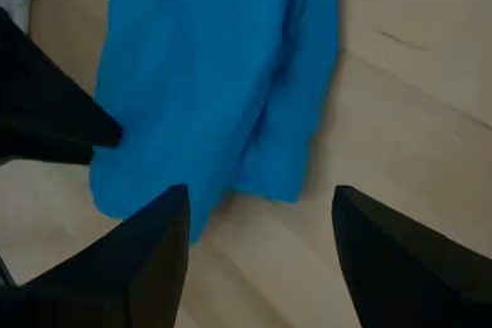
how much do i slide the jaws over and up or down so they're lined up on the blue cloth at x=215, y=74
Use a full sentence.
For a straight-on approach to the blue cloth, shift the end effector 0.6 inches left and 0.2 inches up.
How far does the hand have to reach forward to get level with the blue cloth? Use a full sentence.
The fingertips would draw even with the blue cloth after a forward move of 4.8 inches.
